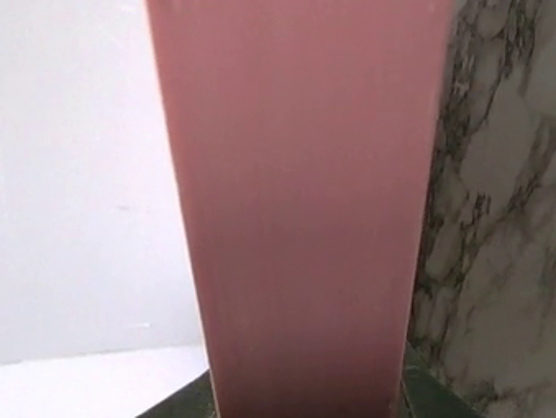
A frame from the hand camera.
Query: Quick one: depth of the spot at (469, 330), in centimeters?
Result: around 30.6 centimeters
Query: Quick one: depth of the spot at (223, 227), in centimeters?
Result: around 5.5 centimeters
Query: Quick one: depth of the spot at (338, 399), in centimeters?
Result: around 7.0 centimeters
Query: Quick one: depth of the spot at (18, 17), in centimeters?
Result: around 57.1 centimeters
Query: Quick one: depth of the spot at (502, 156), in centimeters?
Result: around 27.8 centimeters
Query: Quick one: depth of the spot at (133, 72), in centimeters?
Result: around 62.2 centimeters
